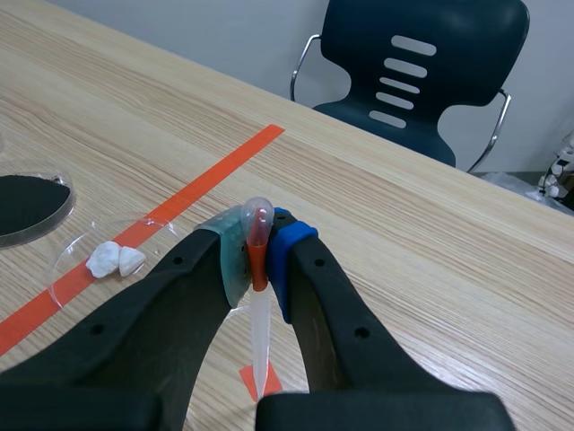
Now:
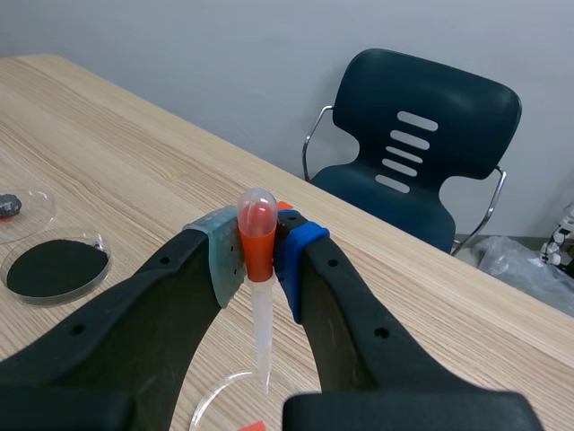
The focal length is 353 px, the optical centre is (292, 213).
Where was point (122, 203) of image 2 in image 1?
[85, 134]
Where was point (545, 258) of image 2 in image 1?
[543, 191]
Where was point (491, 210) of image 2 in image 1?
[494, 138]
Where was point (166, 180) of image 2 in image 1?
[136, 108]
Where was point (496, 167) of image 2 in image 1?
[500, 90]
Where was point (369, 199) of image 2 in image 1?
hidden
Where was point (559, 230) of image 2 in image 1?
[557, 161]
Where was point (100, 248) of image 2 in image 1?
[61, 182]
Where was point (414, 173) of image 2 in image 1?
[411, 106]
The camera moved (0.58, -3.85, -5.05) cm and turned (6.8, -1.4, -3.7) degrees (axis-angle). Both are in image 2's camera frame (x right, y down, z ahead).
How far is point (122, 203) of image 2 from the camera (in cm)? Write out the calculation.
Same point in image 1: (85, 134)
Lens distortion: small
With the camera's turn undone = (85, 134) rotated by (-6.8, 1.4, 3.7) degrees = (105, 165)
Parallax in y = 165 - 203 = -38 px
Pixels from centre = 165 - 213 = -48 px
Depth = (focal length · move down - pixels from centre · move ahead) / parallax = (353 · (-3.85) - (-48) · (-5.05)) / (-38) = (-1359.05 - 242.4) / (-38) = -1601.45 / (-38) = 42.1 cm
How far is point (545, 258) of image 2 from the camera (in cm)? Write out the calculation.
Same point in image 1: (543, 191)
Lens distortion: small
With the camera's turn undone = (543, 191) rotated by (-6.8, 1.4, 3.7) degrees = (556, 250)
Parallax in x = 556 - 545 = 11 px
Pixels from centre = 556 - 292 = 264 px
Depth = (focal length · move right - pixels from centre · move ahead) / parallax = (353 · 0.58 - 264 · (-5.05)) / 11 = (204.74 - (-1333.2)) / 11 = 1537.94 / 11 = 139.8 cm
